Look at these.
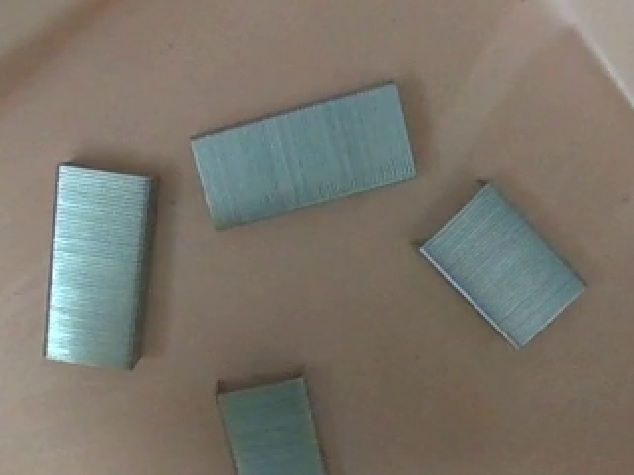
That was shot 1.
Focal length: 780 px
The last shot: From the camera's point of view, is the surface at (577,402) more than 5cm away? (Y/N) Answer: Y
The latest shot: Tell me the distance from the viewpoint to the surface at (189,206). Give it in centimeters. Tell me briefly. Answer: The depth is 10.4cm.
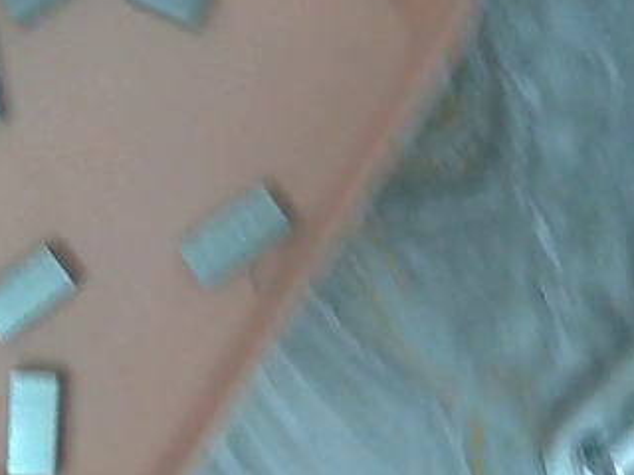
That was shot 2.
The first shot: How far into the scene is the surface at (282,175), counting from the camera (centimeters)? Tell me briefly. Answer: That's 10.0cm.
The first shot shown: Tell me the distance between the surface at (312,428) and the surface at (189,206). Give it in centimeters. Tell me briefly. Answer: About 3.5cm.
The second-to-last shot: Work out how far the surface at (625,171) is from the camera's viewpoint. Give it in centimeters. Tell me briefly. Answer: That's 10.7cm.
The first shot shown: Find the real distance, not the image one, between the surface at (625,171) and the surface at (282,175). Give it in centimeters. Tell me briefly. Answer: Approximately 4.6cm.
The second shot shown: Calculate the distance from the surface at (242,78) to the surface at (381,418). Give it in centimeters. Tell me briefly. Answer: 9.0cm or so.
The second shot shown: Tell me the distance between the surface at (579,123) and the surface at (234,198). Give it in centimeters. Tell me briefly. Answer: Approximately 8.5cm.
